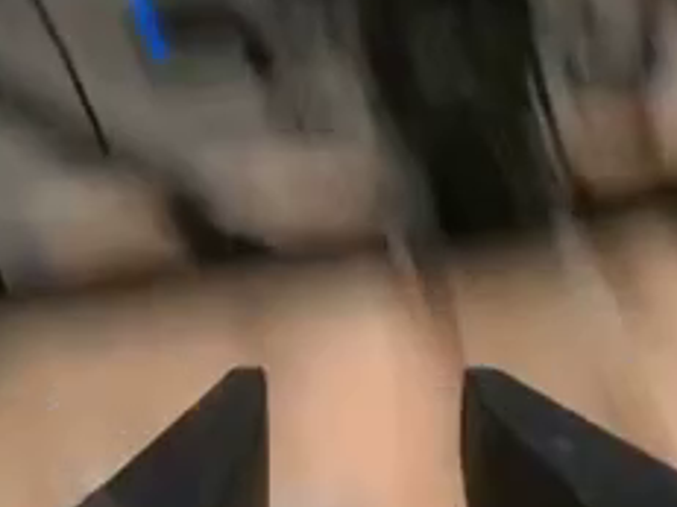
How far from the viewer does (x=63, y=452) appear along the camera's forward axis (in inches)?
21.22

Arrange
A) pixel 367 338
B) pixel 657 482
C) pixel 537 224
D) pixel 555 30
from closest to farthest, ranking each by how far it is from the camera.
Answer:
pixel 657 482 → pixel 555 30 → pixel 367 338 → pixel 537 224

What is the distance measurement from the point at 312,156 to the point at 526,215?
0.205 meters

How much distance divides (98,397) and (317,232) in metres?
0.190

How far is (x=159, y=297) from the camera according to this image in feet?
2.164

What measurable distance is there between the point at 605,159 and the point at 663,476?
634 millimetres

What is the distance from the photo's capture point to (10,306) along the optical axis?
2.239ft

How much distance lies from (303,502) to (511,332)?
167 mm

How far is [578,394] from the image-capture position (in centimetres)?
51.0

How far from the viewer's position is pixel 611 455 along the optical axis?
8.3 centimetres

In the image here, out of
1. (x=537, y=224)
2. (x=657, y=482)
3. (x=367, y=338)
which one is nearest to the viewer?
(x=657, y=482)

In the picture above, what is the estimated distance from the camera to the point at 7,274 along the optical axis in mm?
697

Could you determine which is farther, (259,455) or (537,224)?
(537,224)

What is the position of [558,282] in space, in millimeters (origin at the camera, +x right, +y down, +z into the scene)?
(134, 18, 596)

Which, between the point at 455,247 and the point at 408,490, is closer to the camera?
the point at 408,490

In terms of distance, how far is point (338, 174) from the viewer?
73.4 centimetres

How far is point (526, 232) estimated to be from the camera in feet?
2.076

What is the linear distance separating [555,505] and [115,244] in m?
0.658

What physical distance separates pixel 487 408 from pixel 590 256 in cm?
53.8

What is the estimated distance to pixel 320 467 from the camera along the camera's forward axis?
1.630ft

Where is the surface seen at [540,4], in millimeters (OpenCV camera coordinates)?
(96, -119, 457)

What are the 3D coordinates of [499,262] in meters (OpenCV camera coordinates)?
(0.103, 0.006, 0.624)
